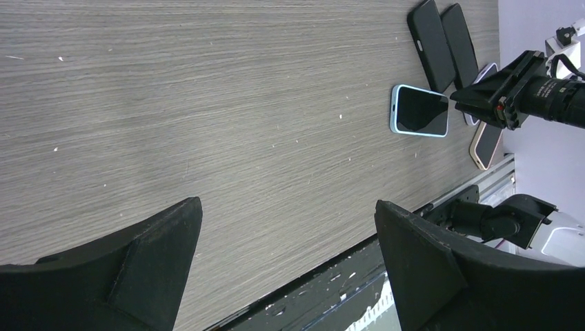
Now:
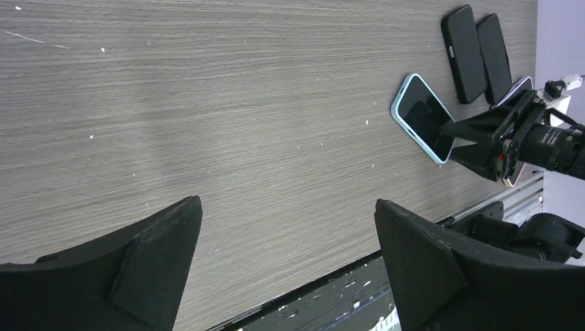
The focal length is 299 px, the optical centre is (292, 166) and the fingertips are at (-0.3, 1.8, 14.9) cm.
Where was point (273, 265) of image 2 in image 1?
[257, 265]
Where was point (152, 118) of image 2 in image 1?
[119, 126]
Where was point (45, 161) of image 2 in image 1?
[6, 178]
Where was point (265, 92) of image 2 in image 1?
[235, 93]
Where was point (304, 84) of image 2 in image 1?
[275, 82]
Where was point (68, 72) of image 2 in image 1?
[24, 84]
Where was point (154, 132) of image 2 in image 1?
[123, 140]
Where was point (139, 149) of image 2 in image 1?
[108, 158]
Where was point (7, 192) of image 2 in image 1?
out of view
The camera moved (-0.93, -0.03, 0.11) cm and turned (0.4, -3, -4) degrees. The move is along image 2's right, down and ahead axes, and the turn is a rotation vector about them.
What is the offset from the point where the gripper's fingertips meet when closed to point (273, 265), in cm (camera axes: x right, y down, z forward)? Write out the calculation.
Same point in image 1: (257, 265)
Lens distortion: small
Without the rotation = (257, 265) rotated by (-0.4, 3, 4) degrees = (266, 265)
Shift in x = 266 − 273 = -7 px, too small to triangulate
Depth by eye ≈ 35.2 cm
Right of the camera = (x − centre x) × depth ÷ focal length = (273 − 292) × 35.2 ÷ 299 = -2.2 cm
Down from the camera = (y − centre y) × depth ÷ focal length = (265 − 166) × 35.2 ÷ 299 = 11.7 cm
From the fingertips = (right, down, depth) − fingertips = (-2.2, 11.7, 35.2) − (-0.3, 1.8, 14.9) = (-1.9, 9.9, 20.3) cm
Would closing now pinch that exact spot? no
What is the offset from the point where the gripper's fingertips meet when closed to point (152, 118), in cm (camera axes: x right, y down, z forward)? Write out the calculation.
Same point in image 1: (119, 126)
Lens distortion: small
Without the rotation = (119, 126) rotated by (-0.4, 3, 4) degrees = (142, 118)
Shift in x = 142 − 152 = -10 px
Pixels from centre = 142 − 292 = -150 px
Depth = (focal length × move right − pixels from centre × move ahead) ÷ shift = (299 × (-0.93) − (-150) × 0.11) ÷ (-10) = (-278.07 − (-16.5)) ÷ (-10) = -261.57 ÷ (-10) = 26.2 cm
Right of the camera = (x − centre x) × depth ÷ focal length = (152 − 292) × 26.2 ÷ 299 = -12.3 cm
Down from the camera = (y − centre y) × depth ÷ focal length = (118 − 166) × 26.2 ÷ 299 = -4.2 cm
From the fingertips = (right, down, depth) − fingertips = (-12.3, -4.2, 26.2) − (-0.3, 1.8, 14.9) = (-12.0, -6.0, 11.3) cm
Would closing now pinch that exact spot? no
